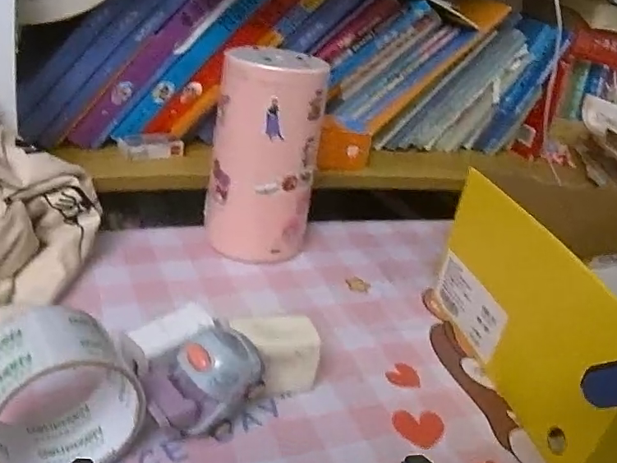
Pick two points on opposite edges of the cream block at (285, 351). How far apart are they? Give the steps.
Actual span ≈ 5.4 cm
Edges: (267, 316), (305, 391)
Span in the image = √((305 - 267)² + (391 - 316)²) = 84 px
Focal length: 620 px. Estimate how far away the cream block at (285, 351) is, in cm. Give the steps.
Distance from the camera = focal length × actual span / span in the image = 620 × 5.4 / 84 = 39.9 cm
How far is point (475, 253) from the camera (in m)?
0.432
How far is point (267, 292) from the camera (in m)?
0.473
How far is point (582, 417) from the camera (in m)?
0.326
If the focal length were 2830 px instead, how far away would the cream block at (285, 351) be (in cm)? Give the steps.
Distance from the camera = focal length × actual span / span in the image = 2830 × 5.4 / 84 = 181.9 cm
